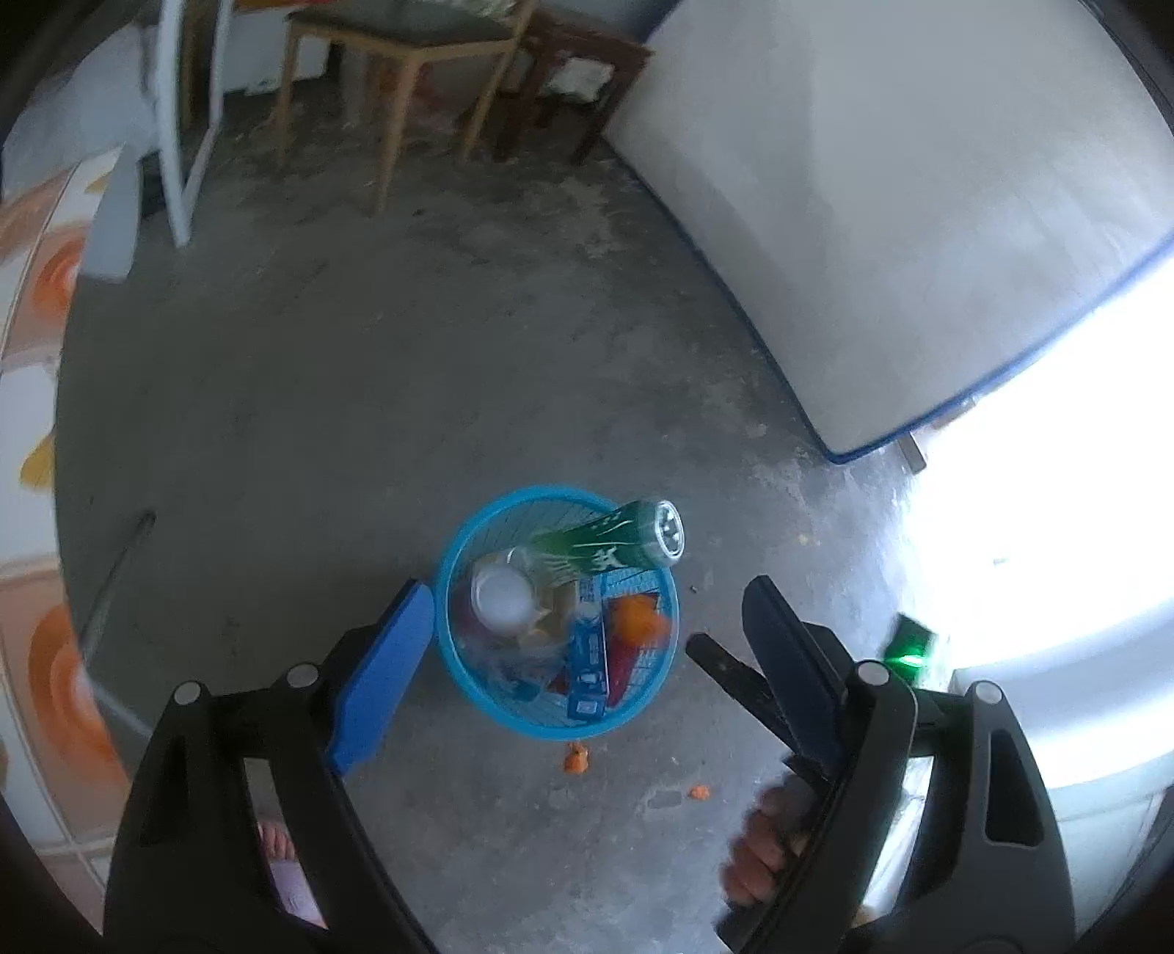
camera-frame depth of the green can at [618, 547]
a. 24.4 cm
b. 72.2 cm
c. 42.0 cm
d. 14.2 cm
c.
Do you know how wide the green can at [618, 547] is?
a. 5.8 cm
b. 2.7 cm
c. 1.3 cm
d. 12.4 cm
a.
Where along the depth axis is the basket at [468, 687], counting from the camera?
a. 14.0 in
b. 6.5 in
a.
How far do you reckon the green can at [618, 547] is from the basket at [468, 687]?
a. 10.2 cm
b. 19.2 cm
b.
